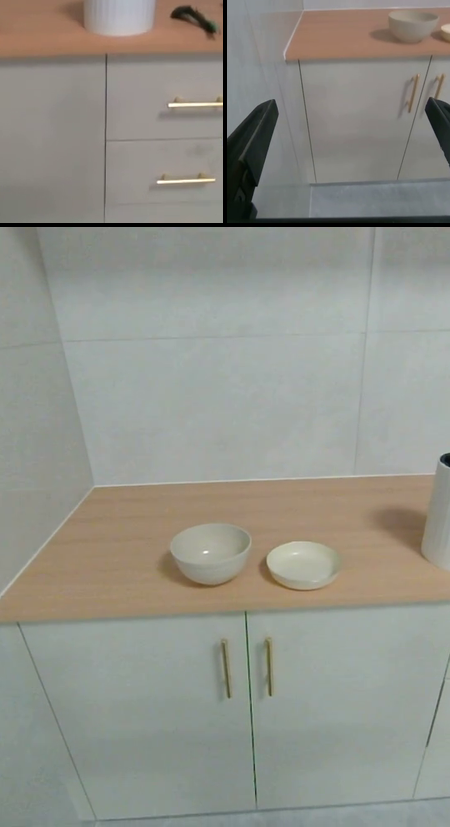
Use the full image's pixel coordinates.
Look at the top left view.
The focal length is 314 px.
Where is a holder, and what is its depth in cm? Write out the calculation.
Position in the image: (118, 0)
Edges: (84, 3), (155, 3)
Size in pixels = 155 - 84 = 71 px
Physical size ≈ 12.9 cm
Distance from the camera = focal length * physical size / size in pixels = 314 * 12.9 / 71 = 57.1 cm
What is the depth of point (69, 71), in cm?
58.7
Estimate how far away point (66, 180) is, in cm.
76.5
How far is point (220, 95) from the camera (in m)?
0.622
